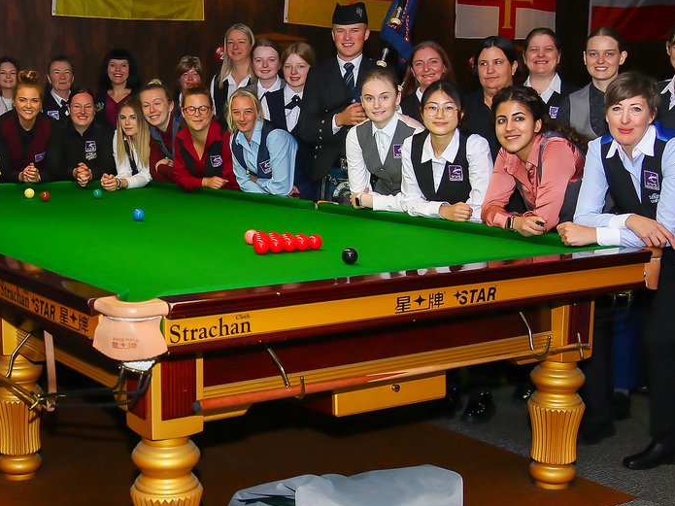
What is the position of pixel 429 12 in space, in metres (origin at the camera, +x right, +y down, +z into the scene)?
(0.94, -2.47, 10.07)

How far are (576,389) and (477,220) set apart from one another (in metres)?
0.77

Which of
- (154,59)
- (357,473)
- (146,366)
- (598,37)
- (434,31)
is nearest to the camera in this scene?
(146,366)

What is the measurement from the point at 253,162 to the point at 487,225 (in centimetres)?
173

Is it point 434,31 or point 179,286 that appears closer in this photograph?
point 179,286

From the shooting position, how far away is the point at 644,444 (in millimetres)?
4025

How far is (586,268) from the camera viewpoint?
3114 millimetres

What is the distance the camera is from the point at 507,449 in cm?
391

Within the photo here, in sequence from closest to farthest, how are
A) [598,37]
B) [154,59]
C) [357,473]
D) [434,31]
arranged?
[357,473] < [598,37] < [154,59] < [434,31]

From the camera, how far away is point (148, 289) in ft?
8.20

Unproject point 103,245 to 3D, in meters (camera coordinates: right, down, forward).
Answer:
(-0.81, -0.03, 3.34)

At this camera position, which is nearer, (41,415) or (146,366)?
(146,366)

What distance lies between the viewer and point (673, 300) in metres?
3.68

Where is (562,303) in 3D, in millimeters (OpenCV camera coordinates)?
(745, 166, 3326)

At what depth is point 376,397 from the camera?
2.93 meters

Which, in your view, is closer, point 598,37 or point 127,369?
point 127,369

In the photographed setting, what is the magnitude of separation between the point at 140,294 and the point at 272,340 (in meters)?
0.36

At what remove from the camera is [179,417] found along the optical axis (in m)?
2.56

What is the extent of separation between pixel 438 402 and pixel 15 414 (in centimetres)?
193

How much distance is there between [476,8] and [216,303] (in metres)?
8.62

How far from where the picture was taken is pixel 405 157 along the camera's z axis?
4.19 m

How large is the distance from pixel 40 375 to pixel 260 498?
106 cm

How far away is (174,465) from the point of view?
101 inches
